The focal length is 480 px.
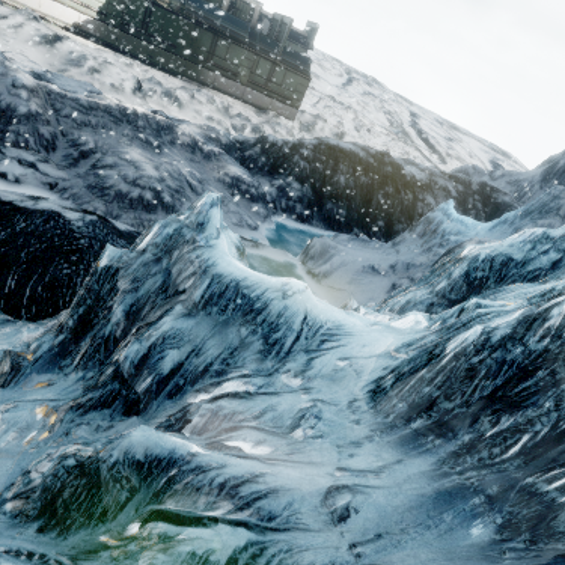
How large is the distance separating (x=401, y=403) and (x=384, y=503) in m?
0.60

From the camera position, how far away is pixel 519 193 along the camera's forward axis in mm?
33268

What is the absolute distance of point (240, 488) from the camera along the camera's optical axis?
2.34m

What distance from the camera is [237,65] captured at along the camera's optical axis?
29.4 metres

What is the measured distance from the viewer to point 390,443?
95.8 inches

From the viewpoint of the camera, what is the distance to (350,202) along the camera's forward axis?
65.1 ft

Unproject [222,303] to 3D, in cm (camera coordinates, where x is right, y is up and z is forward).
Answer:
(-44, -18, 356)

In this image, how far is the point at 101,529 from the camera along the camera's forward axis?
7.68ft

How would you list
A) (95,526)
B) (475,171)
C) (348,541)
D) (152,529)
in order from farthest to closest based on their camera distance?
1. (475,171)
2. (95,526)
3. (152,529)
4. (348,541)

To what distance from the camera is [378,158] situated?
864 inches

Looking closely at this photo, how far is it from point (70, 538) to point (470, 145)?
65793 mm

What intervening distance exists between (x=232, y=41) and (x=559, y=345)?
29838 mm

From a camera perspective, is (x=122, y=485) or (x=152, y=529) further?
(x=122, y=485)

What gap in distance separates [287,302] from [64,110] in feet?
41.0

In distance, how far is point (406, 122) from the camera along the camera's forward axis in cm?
5224

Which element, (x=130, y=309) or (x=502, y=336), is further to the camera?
(x=130, y=309)

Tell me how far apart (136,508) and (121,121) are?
546 inches

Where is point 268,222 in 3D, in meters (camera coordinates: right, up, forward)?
(-0.45, 1.86, 16.30)

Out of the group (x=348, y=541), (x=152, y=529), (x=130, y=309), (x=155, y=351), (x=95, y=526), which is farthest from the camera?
(x=130, y=309)

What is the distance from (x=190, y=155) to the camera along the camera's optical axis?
16.1 m

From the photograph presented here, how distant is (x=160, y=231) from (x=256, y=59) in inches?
1109

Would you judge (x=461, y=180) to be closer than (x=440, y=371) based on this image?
No

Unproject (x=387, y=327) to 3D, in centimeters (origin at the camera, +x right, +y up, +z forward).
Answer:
(76, -34, 347)
